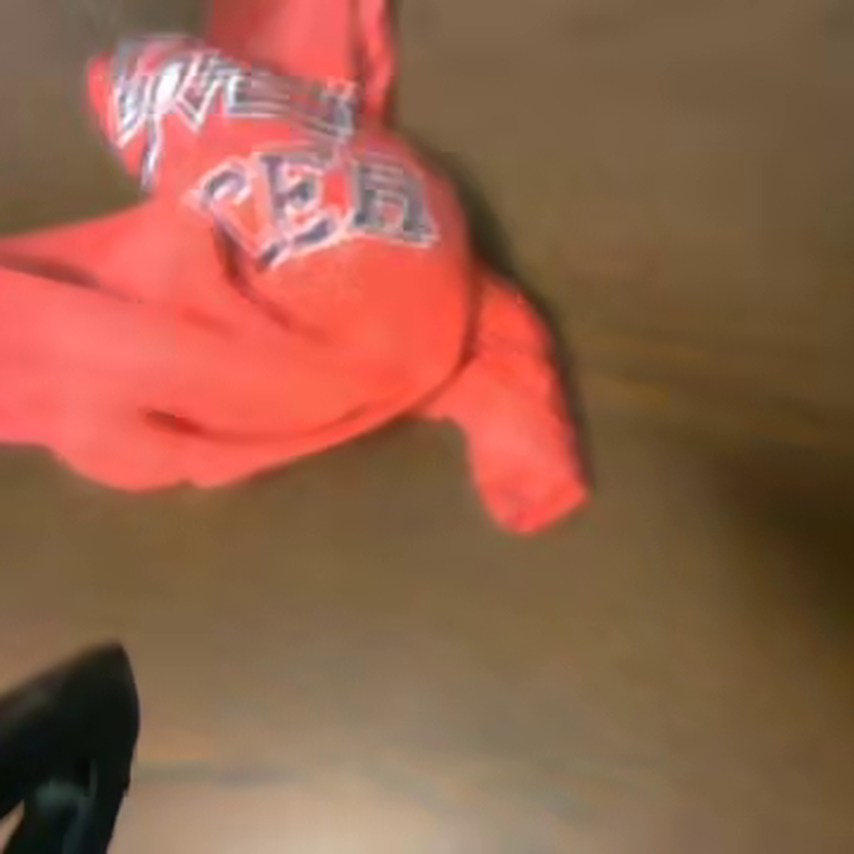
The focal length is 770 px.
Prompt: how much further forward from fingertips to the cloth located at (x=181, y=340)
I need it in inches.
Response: 9.9 in.

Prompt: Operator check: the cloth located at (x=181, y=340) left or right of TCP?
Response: Left.

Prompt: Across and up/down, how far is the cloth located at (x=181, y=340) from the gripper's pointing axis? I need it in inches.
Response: Left: 5.8 in, then down: 1.4 in.

